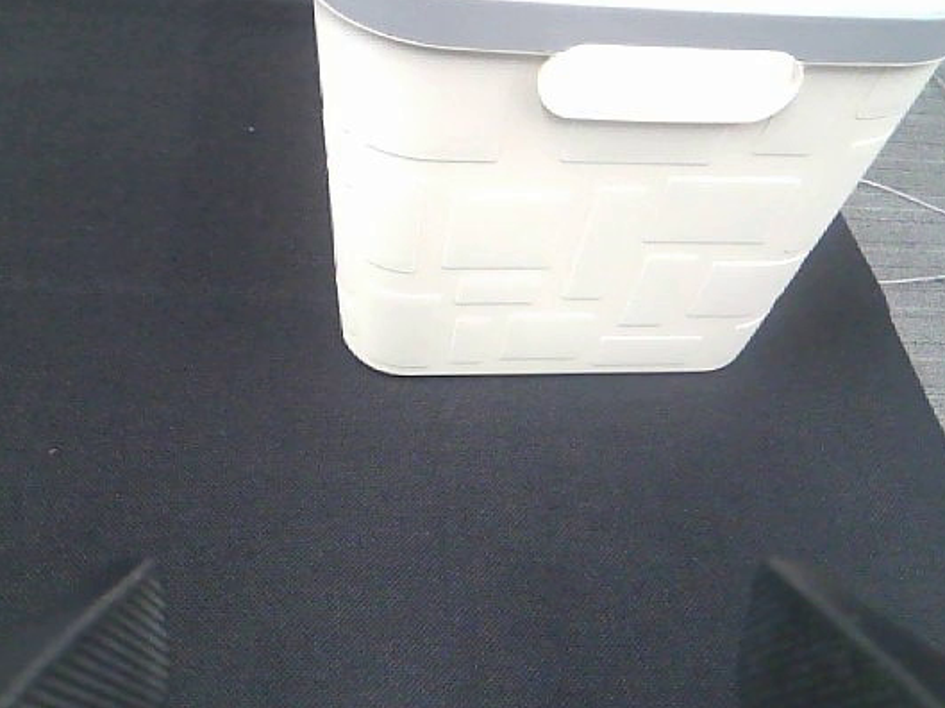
Question: How far away along the pointing direction is the white bin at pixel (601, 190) from the gripper fingertips? Round it. Answer in a sentence.
Answer: Looking down the gripper's axis, the fingertips are behind the white bin by 25 centimetres.

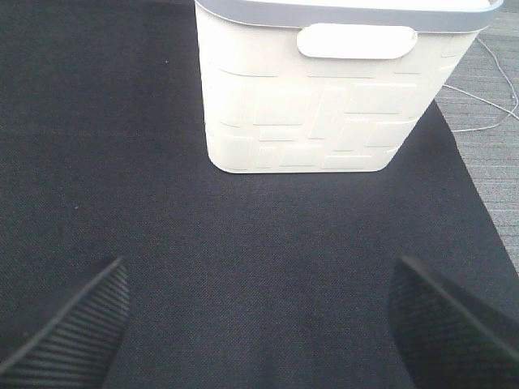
Question: How far away along the pointing direction is the bin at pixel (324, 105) from the gripper fingertips? Round it. Answer in a sentence.
Answer: Looking down the gripper's axis, the fingertips are behind the bin by 26 centimetres.

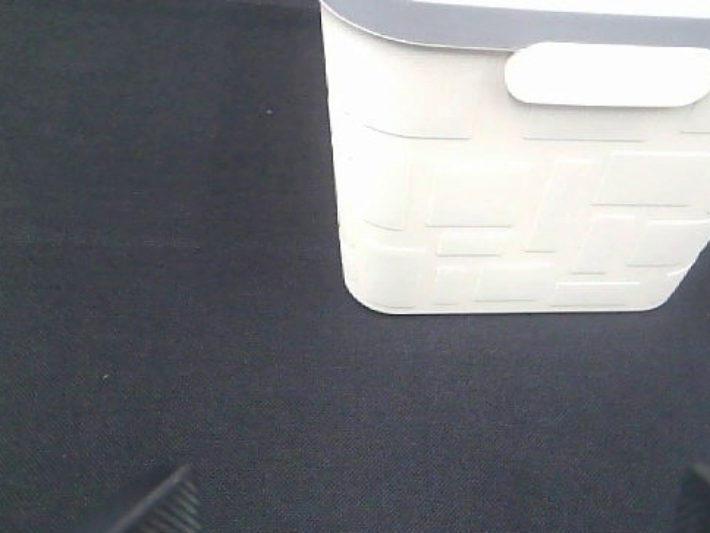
Question: How far away along the pointing direction is the cream bin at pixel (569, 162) from the gripper fingertips? Round it. Answer in a sentence.
Answer: Looking down the gripper's axis, the fingertips are behind the cream bin by 25 centimetres.

